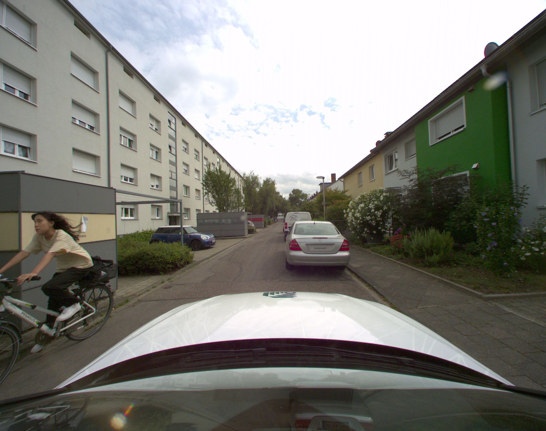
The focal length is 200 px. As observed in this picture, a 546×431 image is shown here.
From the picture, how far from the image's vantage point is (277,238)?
51.9 feet

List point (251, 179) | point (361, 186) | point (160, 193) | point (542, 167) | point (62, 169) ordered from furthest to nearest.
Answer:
point (251, 179) → point (160, 193) → point (361, 186) → point (62, 169) → point (542, 167)

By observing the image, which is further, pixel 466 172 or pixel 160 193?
pixel 160 193

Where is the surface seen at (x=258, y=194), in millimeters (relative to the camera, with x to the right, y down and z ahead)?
(-4343, -4545, 48194)

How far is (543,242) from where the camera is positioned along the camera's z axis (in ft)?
13.9

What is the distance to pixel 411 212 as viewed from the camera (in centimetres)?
765

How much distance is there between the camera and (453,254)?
5696 millimetres

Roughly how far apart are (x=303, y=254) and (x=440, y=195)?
5.45 meters

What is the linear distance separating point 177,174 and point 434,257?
2458cm

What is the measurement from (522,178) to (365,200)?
4.79m

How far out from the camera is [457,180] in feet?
23.0

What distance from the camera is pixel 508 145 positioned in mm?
6242

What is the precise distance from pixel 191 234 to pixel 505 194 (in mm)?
12603

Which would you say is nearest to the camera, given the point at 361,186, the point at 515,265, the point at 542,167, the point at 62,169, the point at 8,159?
the point at 515,265

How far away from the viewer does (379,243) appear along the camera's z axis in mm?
9067

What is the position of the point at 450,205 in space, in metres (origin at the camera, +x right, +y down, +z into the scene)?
(5.74, -0.30, 6.76)

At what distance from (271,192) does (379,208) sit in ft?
133

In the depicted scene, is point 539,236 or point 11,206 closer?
point 11,206

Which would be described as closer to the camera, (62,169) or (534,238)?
(534,238)

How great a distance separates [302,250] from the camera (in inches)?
208

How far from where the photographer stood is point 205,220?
63.1 feet

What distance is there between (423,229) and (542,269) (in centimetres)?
234

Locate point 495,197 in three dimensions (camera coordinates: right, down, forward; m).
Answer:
(5.77, -0.43, 5.38)
